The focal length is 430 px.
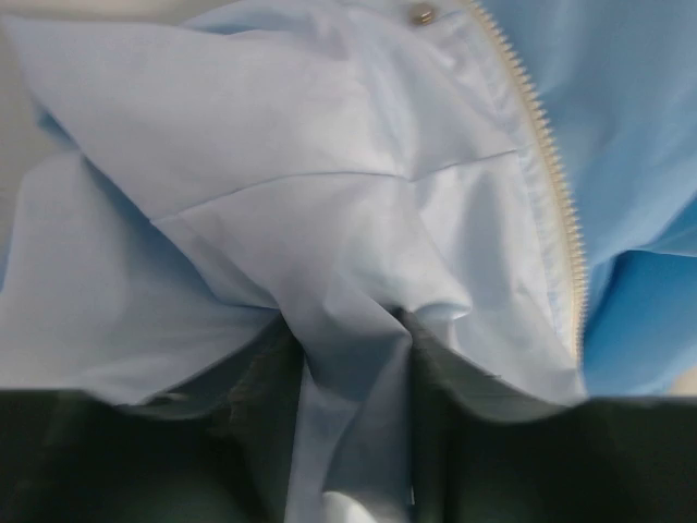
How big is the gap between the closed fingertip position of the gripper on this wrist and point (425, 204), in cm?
4.8

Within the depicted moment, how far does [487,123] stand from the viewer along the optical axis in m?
0.160

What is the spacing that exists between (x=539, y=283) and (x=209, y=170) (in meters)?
0.134

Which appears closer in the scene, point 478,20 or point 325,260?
point 325,260

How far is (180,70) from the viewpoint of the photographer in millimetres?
120

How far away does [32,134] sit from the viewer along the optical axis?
156 millimetres

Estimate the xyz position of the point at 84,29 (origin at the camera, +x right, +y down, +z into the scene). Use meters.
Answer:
(-0.075, -0.067, 0.120)

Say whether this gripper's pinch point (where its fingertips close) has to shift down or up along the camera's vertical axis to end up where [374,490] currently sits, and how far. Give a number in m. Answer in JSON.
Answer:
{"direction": "down", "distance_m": 0.043}

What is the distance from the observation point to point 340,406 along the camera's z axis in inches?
4.81

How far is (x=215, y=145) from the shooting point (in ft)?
0.386

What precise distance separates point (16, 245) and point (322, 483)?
0.110 meters

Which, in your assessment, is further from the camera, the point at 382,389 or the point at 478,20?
the point at 478,20

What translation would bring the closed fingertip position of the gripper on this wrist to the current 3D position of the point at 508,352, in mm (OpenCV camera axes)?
(60, 15, 12)

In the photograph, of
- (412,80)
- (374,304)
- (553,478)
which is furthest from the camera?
(412,80)

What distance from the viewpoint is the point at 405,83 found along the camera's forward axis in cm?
14.9

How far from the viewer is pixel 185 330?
0.129m

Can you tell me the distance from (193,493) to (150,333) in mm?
80

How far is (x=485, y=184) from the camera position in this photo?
0.163 metres

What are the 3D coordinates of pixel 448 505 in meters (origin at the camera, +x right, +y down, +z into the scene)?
(0.017, 0.040, 0.071)

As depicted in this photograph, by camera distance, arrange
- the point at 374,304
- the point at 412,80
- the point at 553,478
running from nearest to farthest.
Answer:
the point at 553,478 → the point at 374,304 → the point at 412,80

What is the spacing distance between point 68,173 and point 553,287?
0.184 metres

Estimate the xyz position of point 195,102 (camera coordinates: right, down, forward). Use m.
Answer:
(-0.043, -0.045, 0.118)

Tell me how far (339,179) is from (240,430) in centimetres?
7.6

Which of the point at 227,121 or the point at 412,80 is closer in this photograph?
the point at 227,121

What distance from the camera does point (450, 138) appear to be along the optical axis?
15.5 cm

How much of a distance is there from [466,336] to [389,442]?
0.058 m

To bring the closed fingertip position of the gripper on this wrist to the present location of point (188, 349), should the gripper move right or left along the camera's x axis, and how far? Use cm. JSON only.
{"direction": "left", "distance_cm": 4.8}
